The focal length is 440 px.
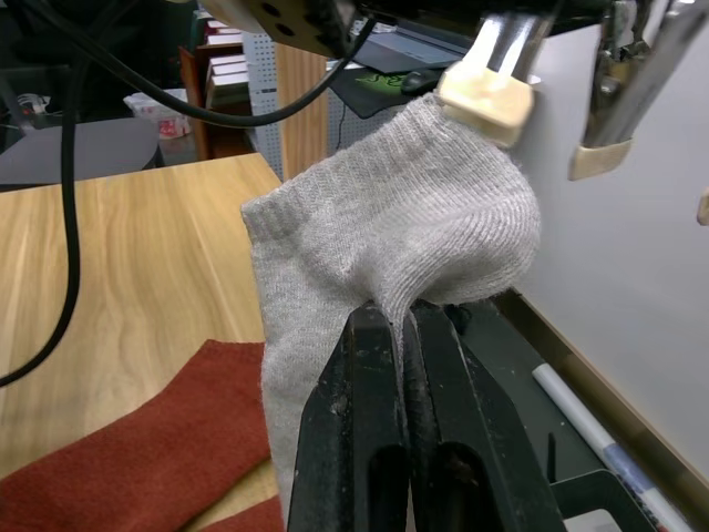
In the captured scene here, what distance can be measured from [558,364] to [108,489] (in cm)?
107.8

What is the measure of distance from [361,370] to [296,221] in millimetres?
65

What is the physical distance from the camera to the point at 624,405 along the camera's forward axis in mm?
913

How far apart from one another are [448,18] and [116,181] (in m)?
0.446

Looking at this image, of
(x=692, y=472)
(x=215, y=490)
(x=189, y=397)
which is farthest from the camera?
(x=692, y=472)

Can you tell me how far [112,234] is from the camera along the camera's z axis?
385 mm

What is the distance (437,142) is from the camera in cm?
9.6

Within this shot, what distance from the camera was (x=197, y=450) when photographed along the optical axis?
22.4 cm

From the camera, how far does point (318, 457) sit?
2.37 inches

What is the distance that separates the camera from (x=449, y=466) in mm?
59

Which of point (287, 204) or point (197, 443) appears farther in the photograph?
point (197, 443)

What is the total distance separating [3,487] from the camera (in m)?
0.198

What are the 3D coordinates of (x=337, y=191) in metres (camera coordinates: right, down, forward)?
(-0.005, -0.020, 0.118)

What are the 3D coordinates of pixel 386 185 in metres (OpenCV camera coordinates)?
(0.007, -0.020, 0.107)

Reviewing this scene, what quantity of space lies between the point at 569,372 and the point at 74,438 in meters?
1.064

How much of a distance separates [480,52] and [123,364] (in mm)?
275

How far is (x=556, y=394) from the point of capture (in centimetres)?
100.3

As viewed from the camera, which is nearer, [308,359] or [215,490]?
[308,359]

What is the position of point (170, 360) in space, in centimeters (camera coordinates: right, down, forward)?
(-12.1, 6.1, 27.9)

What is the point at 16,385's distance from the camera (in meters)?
0.261

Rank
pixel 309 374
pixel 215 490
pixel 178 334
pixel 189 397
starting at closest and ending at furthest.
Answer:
pixel 309 374 < pixel 215 490 < pixel 189 397 < pixel 178 334

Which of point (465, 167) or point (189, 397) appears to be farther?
point (189, 397)

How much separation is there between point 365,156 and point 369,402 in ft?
0.223
